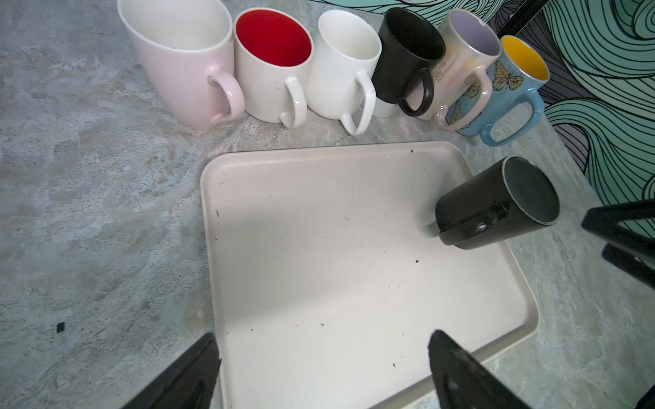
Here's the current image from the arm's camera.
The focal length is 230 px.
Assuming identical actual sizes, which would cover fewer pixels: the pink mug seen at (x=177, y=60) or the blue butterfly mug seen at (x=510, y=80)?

the blue butterfly mug

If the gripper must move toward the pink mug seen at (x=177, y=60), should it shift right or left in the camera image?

left

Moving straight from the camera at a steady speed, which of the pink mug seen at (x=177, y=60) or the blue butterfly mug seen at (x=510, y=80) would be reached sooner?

the pink mug

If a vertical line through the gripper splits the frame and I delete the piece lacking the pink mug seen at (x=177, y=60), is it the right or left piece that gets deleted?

right

